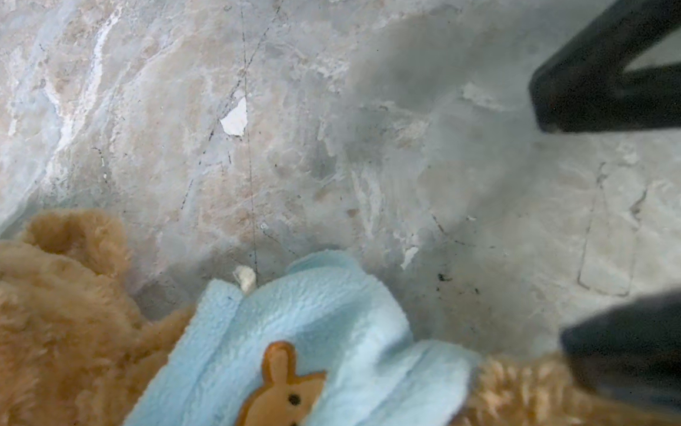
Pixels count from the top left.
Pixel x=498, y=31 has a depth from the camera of 22.2 cm.
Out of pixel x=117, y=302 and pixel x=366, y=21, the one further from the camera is pixel x=366, y=21.
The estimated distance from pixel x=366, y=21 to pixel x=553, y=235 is 13.5 cm.
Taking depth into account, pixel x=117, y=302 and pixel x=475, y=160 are 16.9 cm apart.
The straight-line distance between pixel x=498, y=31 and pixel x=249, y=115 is 12.8 cm.
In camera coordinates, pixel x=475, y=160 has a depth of 20.1 cm.
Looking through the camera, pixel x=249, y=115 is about 21.3 cm away.
